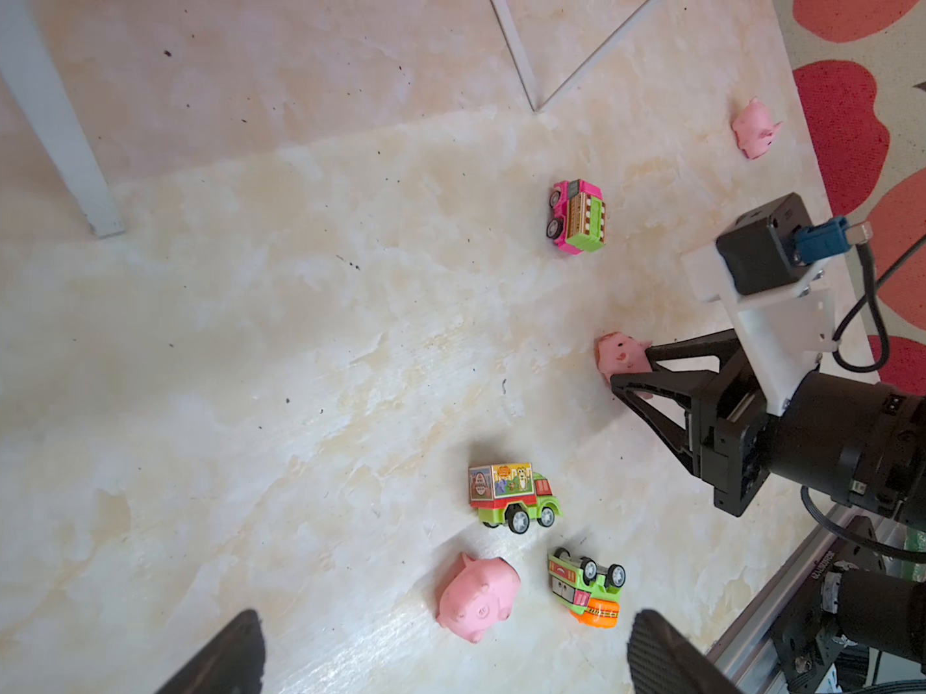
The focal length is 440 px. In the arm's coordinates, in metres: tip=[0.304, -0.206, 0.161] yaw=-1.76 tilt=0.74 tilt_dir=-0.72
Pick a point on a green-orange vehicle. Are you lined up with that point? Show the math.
Green-orange vehicle: at (513, 498)
Going straight down, the gripper lands at: (323, 527)
Gap right in the picture: about 0.102 m
Gap up in the picture: about 0.011 m
Picture right, in the arm's axes = (cos(yaw), sin(yaw)) = (cos(-1.76), sin(-1.76)) = (-0.188, -0.982)
Picture up, in the arm's axes = (-sin(yaw), cos(yaw)) = (0.982, -0.188)
Move = gap right * picture right + gap up * picture up = 0.102 * (-0.188, -0.982) + 0.011 * (0.982, -0.188) = (-0.008, -0.102) m
Target = tip + move = (0.304, -0.206) + (-0.008, -0.102) = (0.296, -0.308) m
Length of the move = sqrt((-0.008)^2 + (-0.102)^2) = 0.102 m
Lined up (within 0.02 m)? 0.102 >= 0.02, so no
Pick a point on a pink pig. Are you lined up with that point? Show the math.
Pink pig: at (474, 604)
Going straight down, the gripper lands at: (323, 527)
Gap right in the picture: about 0.077 m
Gap up in the picture: about -0.039 m
Picture right, in the arm's axes = (cos(yaw), sin(yaw)) = (cos(-1.76), sin(-1.76)) = (-0.188, -0.982)
Picture up, in the arm's axes = (-sin(yaw), cos(yaw)) = (0.982, -0.188)
Move = gap right * picture right + gap up * picture up = 0.077 * (-0.188, -0.982) + (-0.039) * (0.982, -0.188) = (-0.053, -0.068) m
Target = tip + move = (0.304, -0.206) + (-0.053, -0.068) = (0.251, -0.274) m
Length of the move = sqrt((-0.053)^2 + (-0.068)^2) = 0.086 m
Lined up (within 0.02 m)? 0.086 >= 0.02, so no
